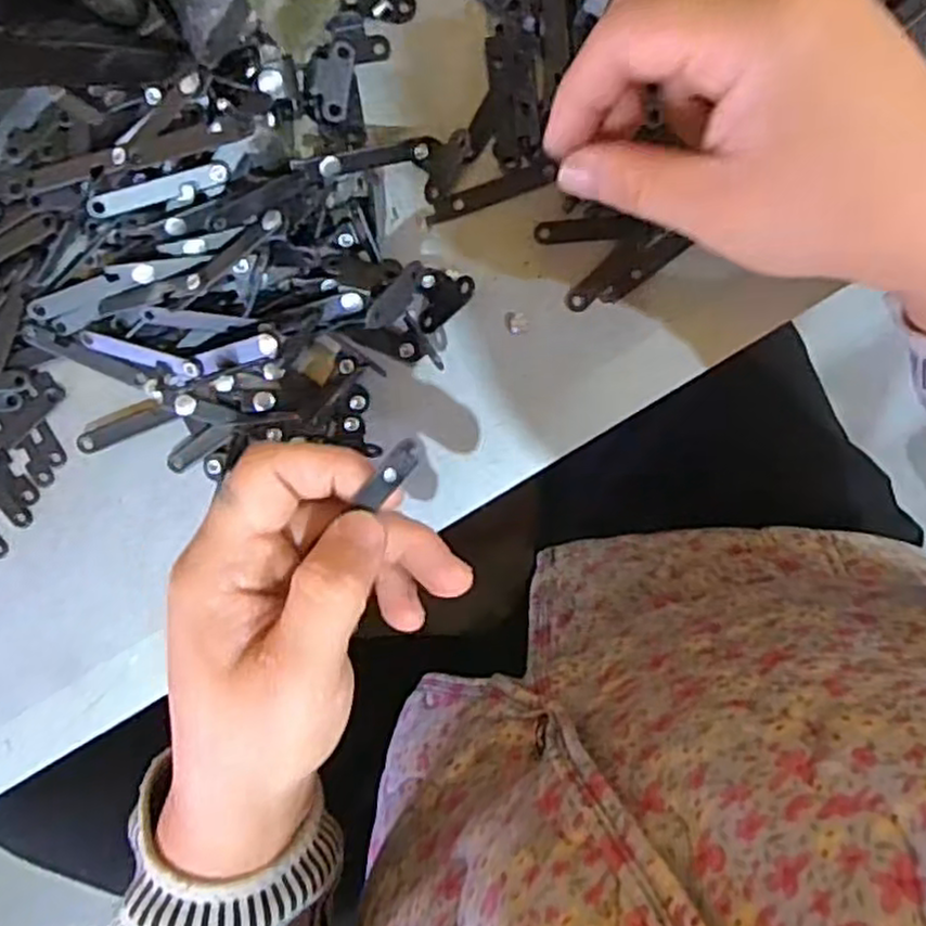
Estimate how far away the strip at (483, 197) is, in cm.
30.2
